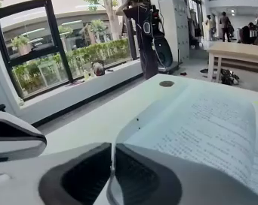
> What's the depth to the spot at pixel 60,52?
1.58 metres.
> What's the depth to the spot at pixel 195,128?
0.23 metres.
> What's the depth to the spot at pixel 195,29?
3.43 metres.
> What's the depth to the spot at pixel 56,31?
1.39 metres.
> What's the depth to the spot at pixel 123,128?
0.27 metres.
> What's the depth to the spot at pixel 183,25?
2.68 metres.
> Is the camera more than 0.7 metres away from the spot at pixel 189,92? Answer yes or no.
No.
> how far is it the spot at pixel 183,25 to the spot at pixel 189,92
3.43 metres.
